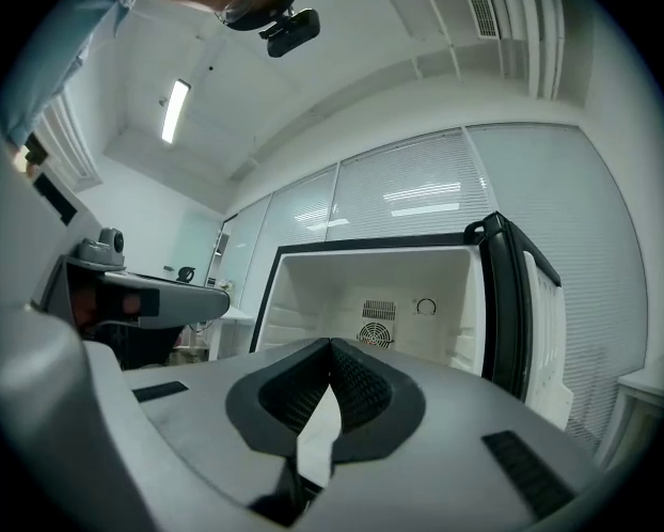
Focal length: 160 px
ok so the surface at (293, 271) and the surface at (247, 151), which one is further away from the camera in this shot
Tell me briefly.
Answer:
The surface at (247, 151) is more distant.
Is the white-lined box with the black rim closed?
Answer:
No, it's open
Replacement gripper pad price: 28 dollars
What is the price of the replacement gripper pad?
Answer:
28 dollars
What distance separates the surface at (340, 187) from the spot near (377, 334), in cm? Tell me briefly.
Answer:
122.6 centimeters
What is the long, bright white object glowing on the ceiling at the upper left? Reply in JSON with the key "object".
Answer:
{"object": "ceiling light"}
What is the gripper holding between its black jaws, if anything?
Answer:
Nothing visible
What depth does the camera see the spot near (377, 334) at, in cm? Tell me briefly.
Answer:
39.3 centimeters or so.
